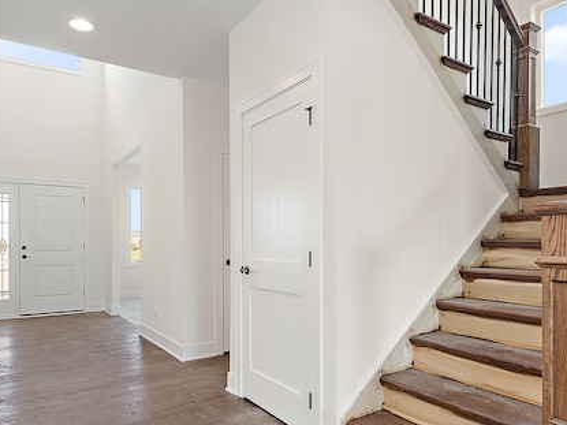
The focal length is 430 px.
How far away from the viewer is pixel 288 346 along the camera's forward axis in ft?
8.44

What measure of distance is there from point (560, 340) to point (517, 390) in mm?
771

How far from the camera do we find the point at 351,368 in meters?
2.23

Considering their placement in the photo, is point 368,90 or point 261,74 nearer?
point 368,90

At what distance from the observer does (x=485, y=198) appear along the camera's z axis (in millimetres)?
3066

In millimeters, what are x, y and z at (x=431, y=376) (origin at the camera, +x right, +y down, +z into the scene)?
(792, 884, 2304)

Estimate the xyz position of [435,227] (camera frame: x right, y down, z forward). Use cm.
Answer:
(93, 10, 269)

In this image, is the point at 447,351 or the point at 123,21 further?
the point at 123,21

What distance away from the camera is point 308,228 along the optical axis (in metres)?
2.43

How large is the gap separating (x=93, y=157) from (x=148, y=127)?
2.34m

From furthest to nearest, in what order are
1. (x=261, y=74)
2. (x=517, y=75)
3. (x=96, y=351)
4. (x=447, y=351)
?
(x=96, y=351), (x=517, y=75), (x=261, y=74), (x=447, y=351)

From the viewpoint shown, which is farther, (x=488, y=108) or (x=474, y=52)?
(x=474, y=52)

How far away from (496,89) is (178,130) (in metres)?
2.78

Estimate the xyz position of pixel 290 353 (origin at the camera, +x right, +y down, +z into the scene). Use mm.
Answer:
(40, 845, 2556)

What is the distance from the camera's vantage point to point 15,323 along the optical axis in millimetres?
5765

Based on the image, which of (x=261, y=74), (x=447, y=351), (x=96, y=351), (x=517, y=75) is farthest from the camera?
(x=96, y=351)

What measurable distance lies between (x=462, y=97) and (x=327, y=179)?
1.24 meters

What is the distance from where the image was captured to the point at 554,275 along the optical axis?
1387 mm

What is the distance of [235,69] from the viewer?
3.19 m

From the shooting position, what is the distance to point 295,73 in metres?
2.54

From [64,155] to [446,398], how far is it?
651 cm

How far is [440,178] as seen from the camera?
274 centimetres

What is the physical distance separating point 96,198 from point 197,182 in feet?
11.6
